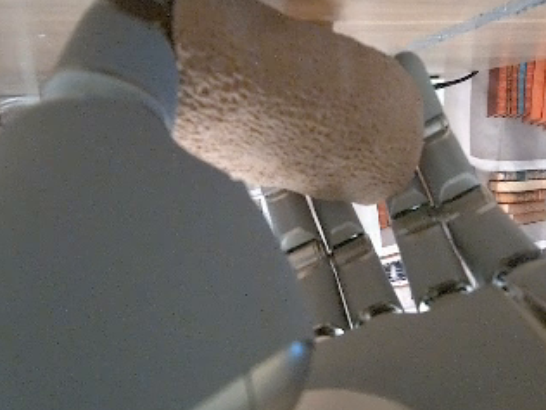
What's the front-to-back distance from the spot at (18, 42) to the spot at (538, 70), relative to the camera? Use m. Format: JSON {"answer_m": 0.408}
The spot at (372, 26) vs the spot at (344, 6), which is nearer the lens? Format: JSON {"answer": "spot at (344, 6)"}
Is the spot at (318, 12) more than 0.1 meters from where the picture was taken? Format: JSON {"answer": true}
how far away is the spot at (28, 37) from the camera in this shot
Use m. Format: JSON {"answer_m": 0.239}
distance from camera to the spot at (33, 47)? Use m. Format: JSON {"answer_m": 0.267}
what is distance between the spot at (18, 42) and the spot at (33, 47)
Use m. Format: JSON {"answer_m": 0.013}
